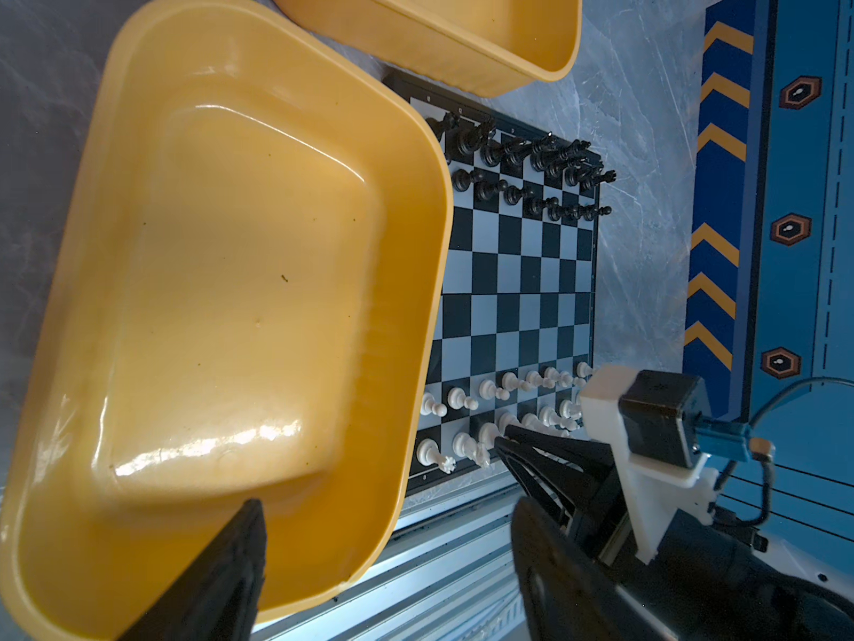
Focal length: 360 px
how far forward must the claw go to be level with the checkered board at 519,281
24.4 cm
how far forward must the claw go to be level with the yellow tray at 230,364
11.3 cm
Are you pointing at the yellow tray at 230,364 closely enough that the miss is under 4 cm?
No
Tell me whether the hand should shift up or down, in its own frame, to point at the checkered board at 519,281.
Down
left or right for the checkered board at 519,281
Right
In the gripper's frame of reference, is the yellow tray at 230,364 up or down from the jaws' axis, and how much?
Down: 2.9 cm
